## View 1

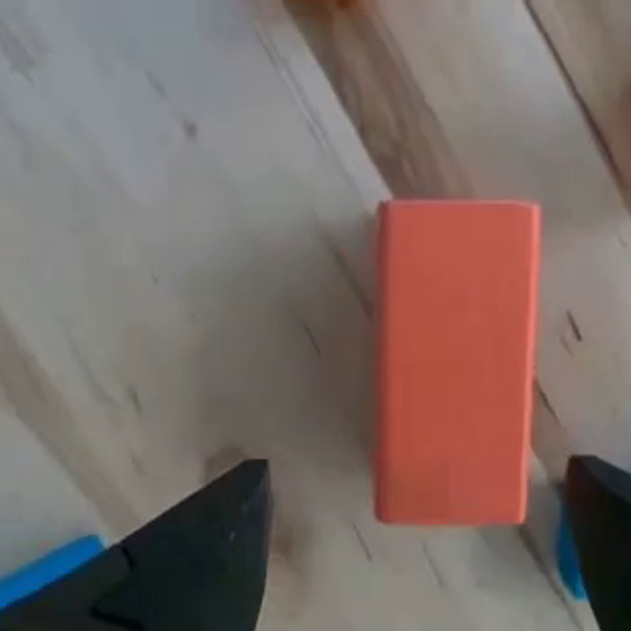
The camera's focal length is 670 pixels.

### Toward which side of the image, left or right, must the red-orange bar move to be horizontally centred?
left

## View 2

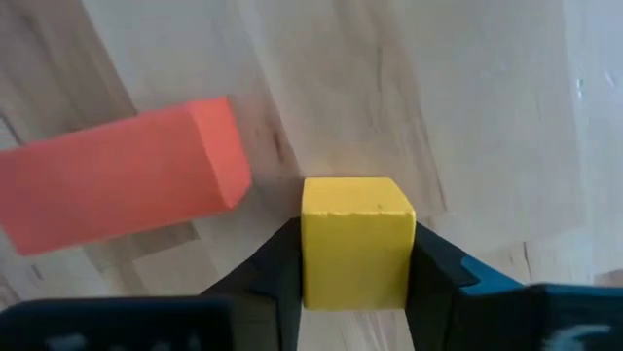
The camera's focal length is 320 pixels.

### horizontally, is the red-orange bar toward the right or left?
left

